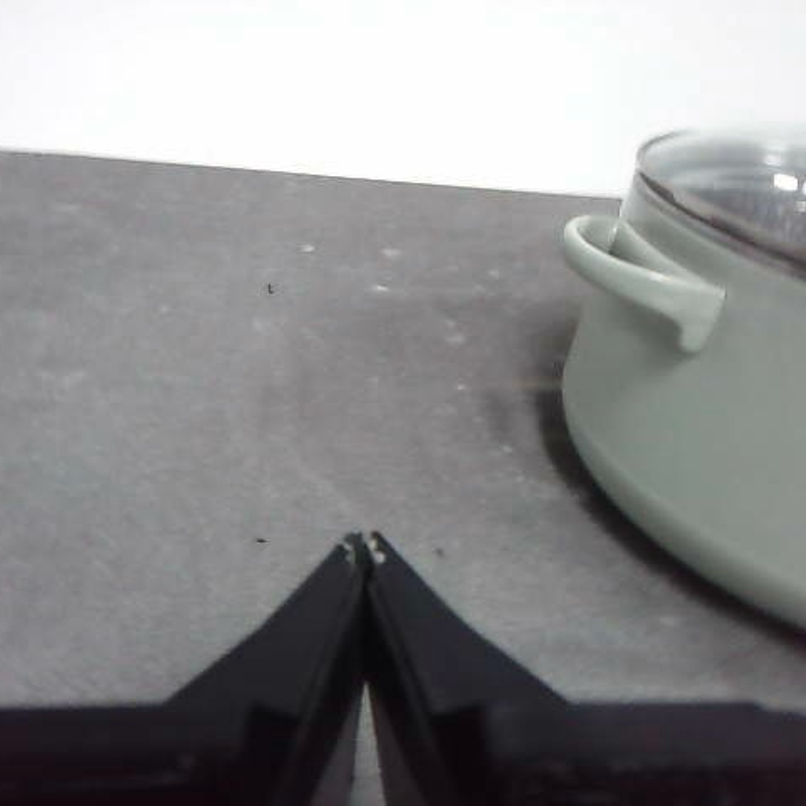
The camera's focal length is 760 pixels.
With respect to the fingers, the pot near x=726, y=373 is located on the right.
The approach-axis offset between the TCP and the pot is 5.3 inches.
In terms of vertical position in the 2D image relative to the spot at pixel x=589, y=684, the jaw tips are further up.
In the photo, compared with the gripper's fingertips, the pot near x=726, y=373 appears higher.
